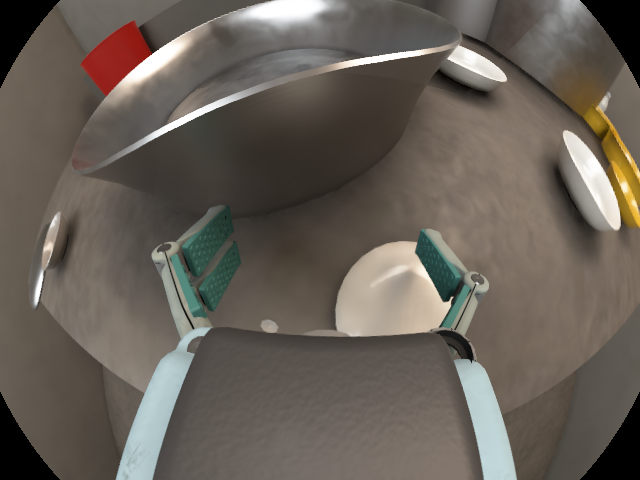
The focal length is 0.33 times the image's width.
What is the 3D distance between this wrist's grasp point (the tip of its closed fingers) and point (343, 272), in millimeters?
45

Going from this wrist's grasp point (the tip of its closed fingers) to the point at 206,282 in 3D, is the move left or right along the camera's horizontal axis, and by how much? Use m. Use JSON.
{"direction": "left", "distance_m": 0.064}

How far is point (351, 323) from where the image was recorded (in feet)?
0.453

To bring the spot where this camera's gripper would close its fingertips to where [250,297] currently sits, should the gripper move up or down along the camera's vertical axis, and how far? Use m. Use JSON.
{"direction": "down", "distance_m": 0.049}

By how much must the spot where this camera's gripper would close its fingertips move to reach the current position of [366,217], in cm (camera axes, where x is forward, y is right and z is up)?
(4.8, 3.6, 1.8)

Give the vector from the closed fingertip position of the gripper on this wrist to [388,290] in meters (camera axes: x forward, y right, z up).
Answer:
(0.007, 0.043, -0.036)

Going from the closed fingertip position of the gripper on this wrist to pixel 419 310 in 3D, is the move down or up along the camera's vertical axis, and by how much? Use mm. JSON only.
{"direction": "down", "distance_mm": 51}

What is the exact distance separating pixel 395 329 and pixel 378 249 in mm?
61

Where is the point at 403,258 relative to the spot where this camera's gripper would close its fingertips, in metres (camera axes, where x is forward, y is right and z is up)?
(0.017, 0.058, -0.015)

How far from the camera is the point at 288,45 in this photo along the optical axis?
1.046ft

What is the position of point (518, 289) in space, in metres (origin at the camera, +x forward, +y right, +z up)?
(0.140, 0.193, -0.048)

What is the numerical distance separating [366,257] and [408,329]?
6.2 cm

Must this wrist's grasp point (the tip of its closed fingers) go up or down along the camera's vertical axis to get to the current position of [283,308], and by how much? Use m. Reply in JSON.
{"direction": "down", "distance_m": 0.055}

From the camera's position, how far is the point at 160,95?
0.819ft

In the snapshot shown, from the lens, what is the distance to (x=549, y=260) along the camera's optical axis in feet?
0.465

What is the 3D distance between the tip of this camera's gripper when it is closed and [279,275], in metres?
0.061

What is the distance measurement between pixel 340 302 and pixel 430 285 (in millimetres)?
67

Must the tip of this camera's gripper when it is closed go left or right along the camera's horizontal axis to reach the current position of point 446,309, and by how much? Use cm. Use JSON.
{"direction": "right", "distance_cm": 8.8}

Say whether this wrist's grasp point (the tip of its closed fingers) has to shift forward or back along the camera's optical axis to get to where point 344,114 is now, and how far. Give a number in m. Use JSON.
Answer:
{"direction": "back", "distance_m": 0.035}

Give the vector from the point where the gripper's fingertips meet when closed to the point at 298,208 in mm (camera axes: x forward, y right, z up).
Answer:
(57, -23, 27)
